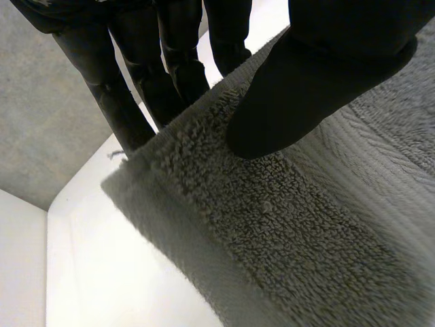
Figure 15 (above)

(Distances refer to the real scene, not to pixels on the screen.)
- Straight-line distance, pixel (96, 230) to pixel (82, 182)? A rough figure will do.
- About 0.18 m, straight-line.
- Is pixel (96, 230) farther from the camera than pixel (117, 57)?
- no
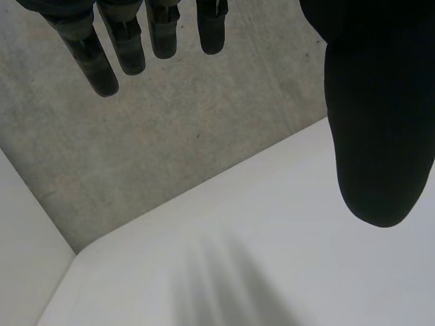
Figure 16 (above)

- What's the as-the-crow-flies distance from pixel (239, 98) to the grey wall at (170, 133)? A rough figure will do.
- That's roughly 0.17 m.
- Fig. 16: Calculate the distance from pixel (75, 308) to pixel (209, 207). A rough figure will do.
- Roughly 0.27 m.
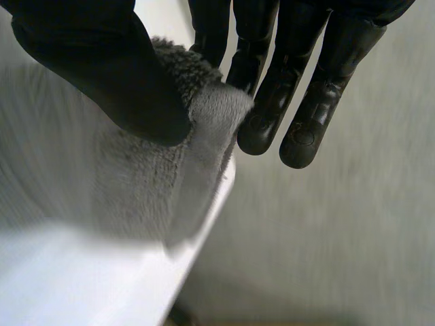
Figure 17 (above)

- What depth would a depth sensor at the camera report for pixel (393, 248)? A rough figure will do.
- 0.72 m.
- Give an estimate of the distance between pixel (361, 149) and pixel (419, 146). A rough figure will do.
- That's roughly 0.12 m.
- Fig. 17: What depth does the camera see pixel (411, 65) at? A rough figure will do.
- It's roughly 0.58 m from the lens.
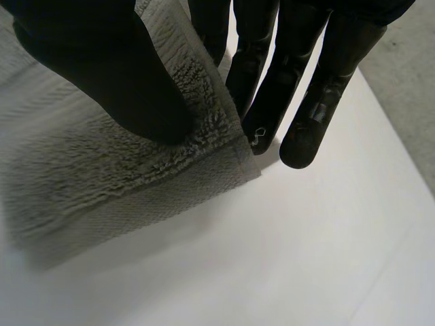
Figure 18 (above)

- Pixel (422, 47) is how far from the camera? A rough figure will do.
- Its depth is about 0.52 m.
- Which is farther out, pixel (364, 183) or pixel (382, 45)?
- Pixel (382, 45) is the farther one.
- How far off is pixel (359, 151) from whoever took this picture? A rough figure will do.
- It's roughly 0.48 m from the lens.
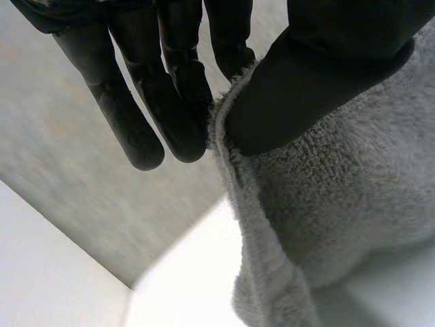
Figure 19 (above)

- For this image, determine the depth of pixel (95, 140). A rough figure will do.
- About 0.66 m.
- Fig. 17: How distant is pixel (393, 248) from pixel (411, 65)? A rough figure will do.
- I get 0.47 m.
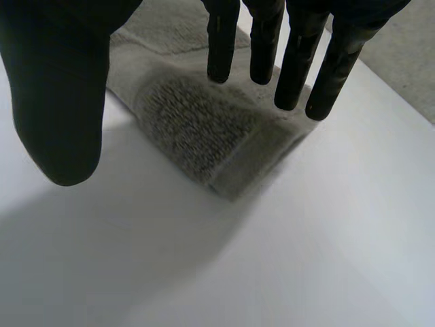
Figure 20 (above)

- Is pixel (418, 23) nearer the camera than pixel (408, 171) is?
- no
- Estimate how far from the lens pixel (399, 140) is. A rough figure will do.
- It's about 0.43 m away.
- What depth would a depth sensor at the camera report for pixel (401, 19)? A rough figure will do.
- 0.53 m from the camera.
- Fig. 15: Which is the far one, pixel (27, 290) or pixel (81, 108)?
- That's pixel (81, 108).
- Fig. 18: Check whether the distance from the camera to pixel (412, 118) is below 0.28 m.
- no
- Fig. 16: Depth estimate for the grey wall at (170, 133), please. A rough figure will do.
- 0.64 m from the camera.
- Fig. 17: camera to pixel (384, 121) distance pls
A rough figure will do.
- Approximately 0.63 m.
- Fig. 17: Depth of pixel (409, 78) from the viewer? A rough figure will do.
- Around 0.59 m.
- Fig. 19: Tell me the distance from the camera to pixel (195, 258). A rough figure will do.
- About 0.62 m from the camera.
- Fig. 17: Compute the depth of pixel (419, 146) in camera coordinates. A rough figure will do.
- The camera is 0.62 m from pixel (419, 146).
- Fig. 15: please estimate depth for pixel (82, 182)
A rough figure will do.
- It's 0.60 m away.
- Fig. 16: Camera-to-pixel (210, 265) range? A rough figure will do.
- About 0.42 m from the camera.
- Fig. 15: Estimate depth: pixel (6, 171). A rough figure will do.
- That's 0.58 m.
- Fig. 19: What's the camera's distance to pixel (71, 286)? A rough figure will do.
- That's 0.55 m.
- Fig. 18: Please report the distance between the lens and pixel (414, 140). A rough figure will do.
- Somewhere near 0.57 m.
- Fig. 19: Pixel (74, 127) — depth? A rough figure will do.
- It's 0.65 m away.
